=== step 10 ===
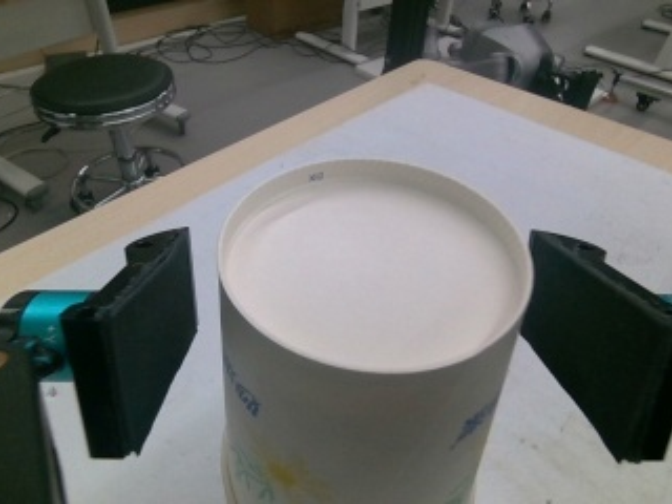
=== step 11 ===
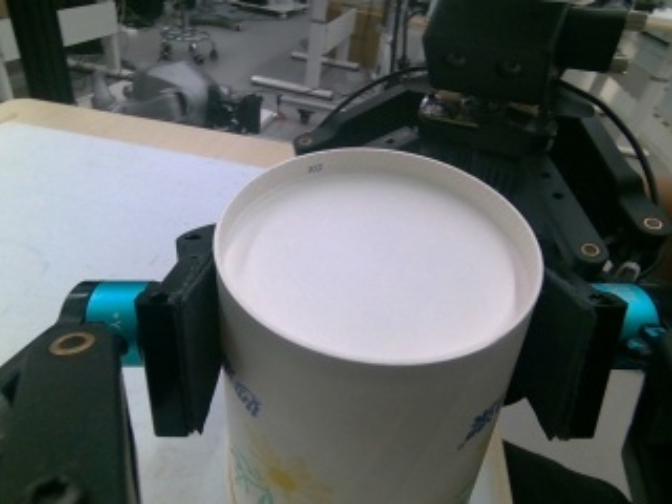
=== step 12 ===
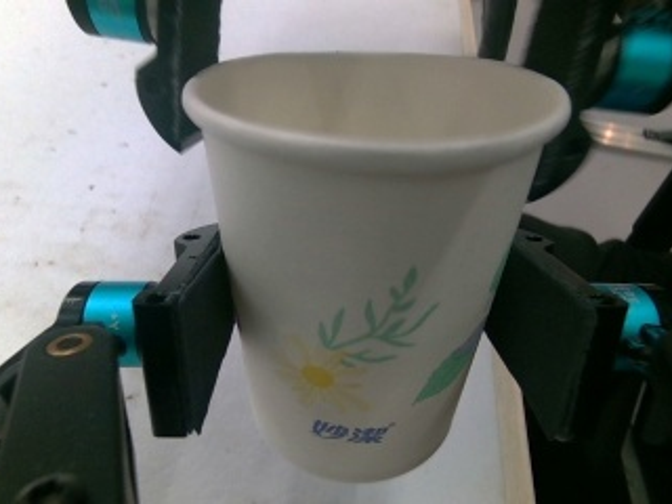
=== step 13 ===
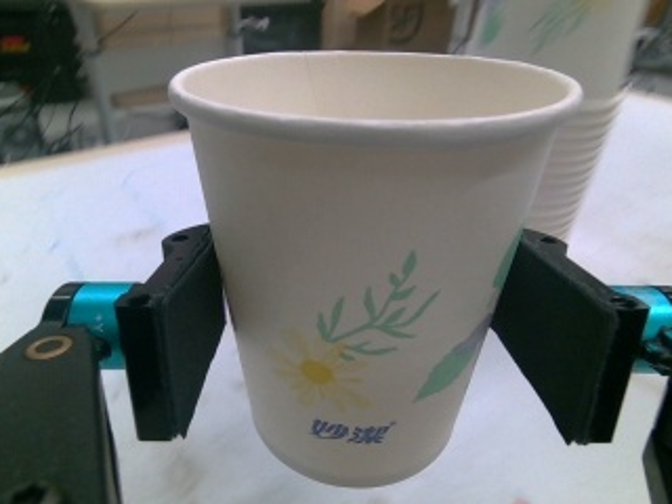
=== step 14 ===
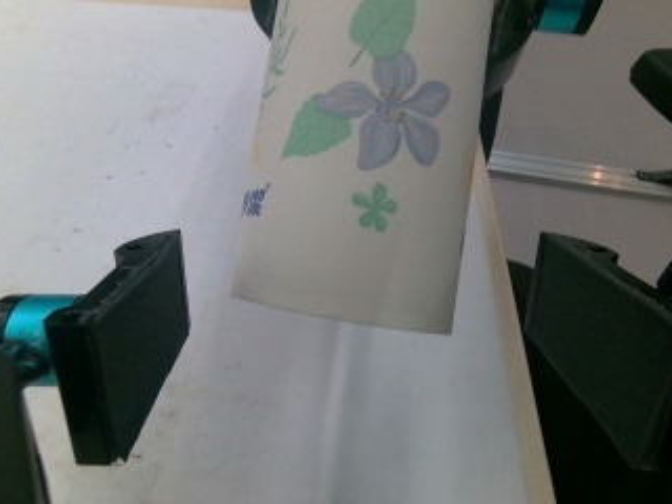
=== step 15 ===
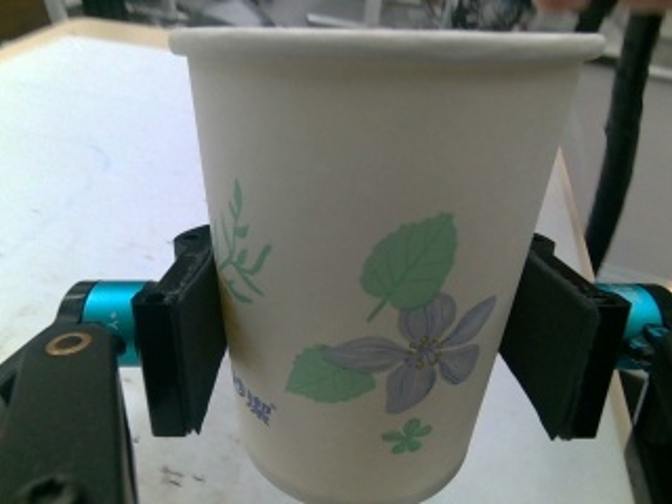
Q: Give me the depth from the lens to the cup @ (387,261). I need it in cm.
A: Maybe 6.8 centimeters.
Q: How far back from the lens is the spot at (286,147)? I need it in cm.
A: About 6.3 centimeters from the camera.
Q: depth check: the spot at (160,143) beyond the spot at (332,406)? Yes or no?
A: Yes.
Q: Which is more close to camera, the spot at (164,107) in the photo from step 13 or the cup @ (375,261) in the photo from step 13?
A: the cup @ (375,261) in the photo from step 13
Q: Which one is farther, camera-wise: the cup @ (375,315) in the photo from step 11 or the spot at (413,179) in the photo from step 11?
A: The spot at (413,179) in the photo from step 11 is further.
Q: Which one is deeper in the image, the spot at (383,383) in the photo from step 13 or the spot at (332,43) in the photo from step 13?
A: It's the spot at (332,43) in the photo from step 13.
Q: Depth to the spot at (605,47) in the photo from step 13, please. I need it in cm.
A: About 17.6 centimeters.
